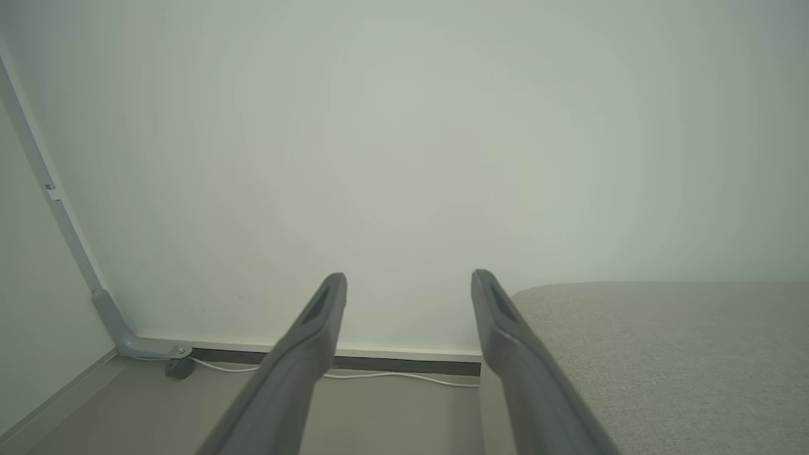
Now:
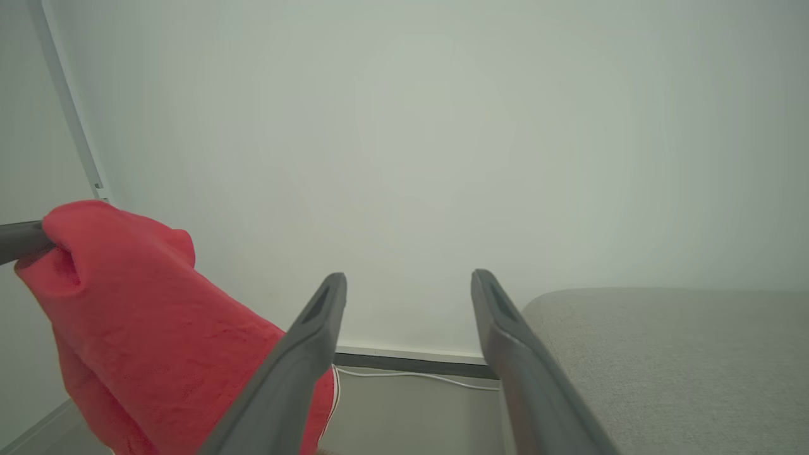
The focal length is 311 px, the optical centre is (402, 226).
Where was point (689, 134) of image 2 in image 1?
[665, 125]
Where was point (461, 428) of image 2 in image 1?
[442, 427]
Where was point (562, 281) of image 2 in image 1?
[541, 276]
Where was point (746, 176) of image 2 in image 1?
[720, 167]
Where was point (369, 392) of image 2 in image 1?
[348, 395]
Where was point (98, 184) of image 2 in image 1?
[50, 185]
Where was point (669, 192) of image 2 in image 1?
[645, 184]
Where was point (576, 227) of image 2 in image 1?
[554, 221]
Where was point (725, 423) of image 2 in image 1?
[706, 428]
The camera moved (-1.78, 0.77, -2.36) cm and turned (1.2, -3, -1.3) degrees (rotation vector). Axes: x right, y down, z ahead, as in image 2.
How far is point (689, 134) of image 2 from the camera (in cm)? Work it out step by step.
In image 1: (665, 125)
Lens distortion: too large to triangulate
Depth by eye ~ 49.2 cm
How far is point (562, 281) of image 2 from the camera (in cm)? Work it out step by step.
In image 1: (541, 276)
Lens distortion: small
With the camera's turn undone = (541, 276) rotated by (-1.2, 3, 1.3) degrees = (560, 287)
Disparity in y = 287 - 281 = 6 px, too small to triangulate
Depth by eye ~ 63.1 cm
